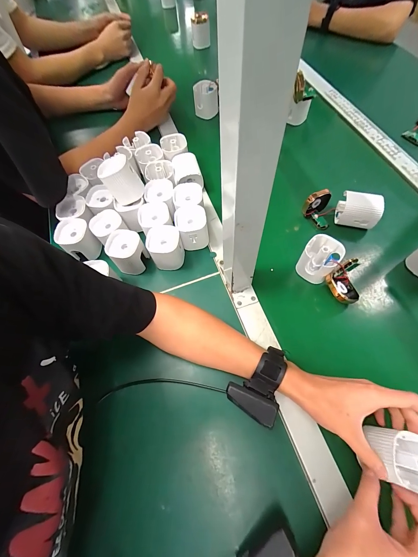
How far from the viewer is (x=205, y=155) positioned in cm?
63.6

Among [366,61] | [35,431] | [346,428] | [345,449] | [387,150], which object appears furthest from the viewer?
[366,61]

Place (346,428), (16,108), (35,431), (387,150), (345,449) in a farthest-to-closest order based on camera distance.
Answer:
1. (387,150)
2. (16,108)
3. (345,449)
4. (346,428)
5. (35,431)

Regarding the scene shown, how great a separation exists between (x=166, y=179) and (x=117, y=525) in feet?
1.703

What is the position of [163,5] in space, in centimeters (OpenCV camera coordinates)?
(-22.5, -135.3, 122.3)

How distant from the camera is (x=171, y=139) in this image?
530 mm

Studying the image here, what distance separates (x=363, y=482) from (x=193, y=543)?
212mm

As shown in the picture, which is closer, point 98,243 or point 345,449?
point 345,449

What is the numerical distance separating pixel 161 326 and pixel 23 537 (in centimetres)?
21.5

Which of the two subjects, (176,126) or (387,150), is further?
(176,126)

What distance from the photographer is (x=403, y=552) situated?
0.228 metres

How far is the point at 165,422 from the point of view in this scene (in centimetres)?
35.9

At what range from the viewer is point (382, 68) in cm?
86.7

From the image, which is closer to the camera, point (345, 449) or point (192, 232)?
point (345, 449)

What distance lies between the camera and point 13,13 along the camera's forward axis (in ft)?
2.868

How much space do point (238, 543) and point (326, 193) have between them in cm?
52.8

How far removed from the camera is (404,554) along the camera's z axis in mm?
227

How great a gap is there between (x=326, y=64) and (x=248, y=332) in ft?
3.446

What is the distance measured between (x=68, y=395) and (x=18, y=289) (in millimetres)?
140

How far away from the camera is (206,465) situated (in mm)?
330

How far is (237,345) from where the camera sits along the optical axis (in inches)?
13.39

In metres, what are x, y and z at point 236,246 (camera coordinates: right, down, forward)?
(0.033, -0.039, 0.296)

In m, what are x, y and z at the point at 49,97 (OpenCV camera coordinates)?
(-0.473, -0.535, 0.732)
